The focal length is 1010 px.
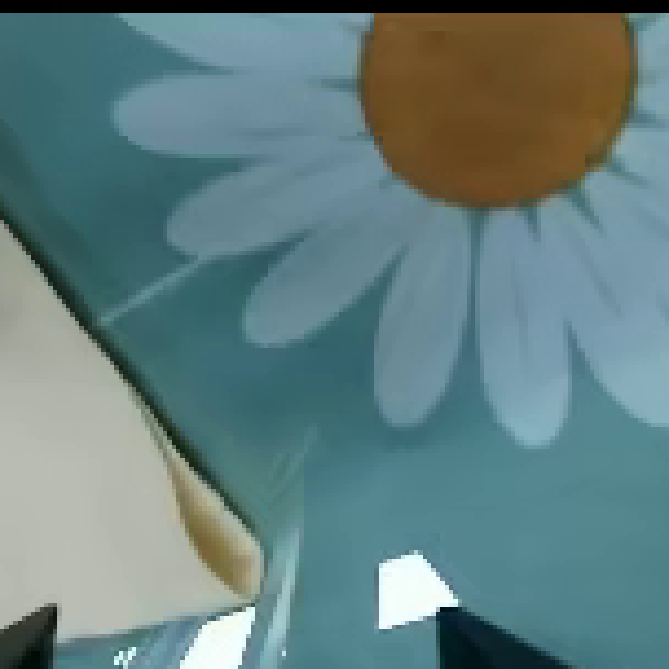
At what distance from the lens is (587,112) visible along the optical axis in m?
0.17

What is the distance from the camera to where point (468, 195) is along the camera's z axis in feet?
0.58

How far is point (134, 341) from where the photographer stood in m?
0.21

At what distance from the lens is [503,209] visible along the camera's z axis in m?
0.18

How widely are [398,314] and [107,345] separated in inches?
2.55

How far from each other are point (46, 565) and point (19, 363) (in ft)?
0.21

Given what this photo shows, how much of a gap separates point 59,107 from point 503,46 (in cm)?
8.0

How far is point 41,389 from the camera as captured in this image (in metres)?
0.23

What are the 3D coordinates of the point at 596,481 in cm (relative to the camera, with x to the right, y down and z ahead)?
(5.0, 2.9, 19.8)

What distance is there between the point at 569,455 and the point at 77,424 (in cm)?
10.9

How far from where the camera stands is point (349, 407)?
8.07 inches

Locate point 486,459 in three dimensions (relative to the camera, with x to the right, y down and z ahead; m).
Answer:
(0.030, 0.025, 0.203)

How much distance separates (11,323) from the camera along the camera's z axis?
218 millimetres

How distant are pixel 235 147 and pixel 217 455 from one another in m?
0.07

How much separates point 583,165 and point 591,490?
0.215 ft

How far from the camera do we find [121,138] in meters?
0.19

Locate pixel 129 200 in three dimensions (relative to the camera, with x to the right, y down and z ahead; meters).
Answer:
(-0.039, -0.026, 0.194)

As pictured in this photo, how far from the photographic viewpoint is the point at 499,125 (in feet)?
0.55
